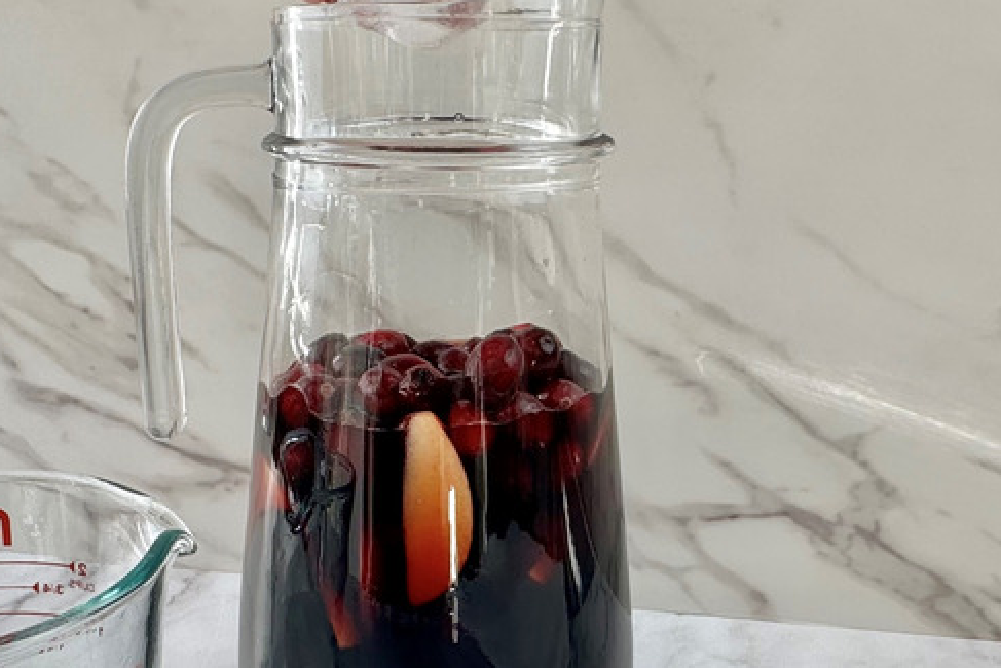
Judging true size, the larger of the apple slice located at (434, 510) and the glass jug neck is the glass jug neck.
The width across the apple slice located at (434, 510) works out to 18 mm.
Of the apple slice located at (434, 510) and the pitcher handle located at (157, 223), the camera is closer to the apple slice.
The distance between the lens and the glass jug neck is 518 mm.
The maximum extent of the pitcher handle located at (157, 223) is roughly 104 mm.
